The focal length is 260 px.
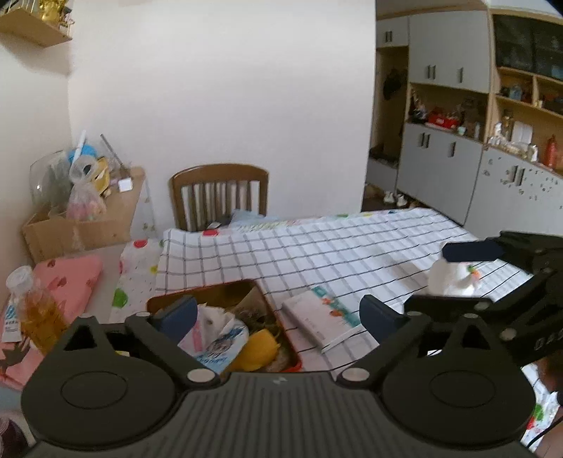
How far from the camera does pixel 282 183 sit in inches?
55.89

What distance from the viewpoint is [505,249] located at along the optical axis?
0.508ft

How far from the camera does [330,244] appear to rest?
639mm

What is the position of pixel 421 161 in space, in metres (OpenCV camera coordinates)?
(1.484, -0.766, 2.384)

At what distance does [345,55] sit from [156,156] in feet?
3.712

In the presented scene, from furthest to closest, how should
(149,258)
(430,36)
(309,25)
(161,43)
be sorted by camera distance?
(430,36)
(309,25)
(161,43)
(149,258)

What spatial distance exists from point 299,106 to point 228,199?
1.993ft

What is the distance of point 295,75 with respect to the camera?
45.53 inches

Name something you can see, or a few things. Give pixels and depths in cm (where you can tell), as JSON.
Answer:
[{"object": "flat white pack", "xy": [315, 317], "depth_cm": 40.2}, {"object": "red tin", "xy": [280, 319]}, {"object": "white plush rabbit", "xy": [452, 280], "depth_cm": 40.9}, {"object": "wooden chair", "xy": [220, 193], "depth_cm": 124.7}, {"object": "yellow soft toy", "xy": [259, 347], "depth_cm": 30.3}]

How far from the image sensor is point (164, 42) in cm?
85.7

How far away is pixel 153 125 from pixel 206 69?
354mm

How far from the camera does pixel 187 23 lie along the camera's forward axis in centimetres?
84.9

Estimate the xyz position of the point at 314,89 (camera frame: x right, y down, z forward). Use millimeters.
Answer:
(184, -762, 1226)

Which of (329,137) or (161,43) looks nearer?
(161,43)

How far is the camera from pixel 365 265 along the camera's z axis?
56.5 centimetres

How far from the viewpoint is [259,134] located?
4.086 feet

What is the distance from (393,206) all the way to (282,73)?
2112mm

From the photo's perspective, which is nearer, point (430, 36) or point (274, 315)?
point (274, 315)
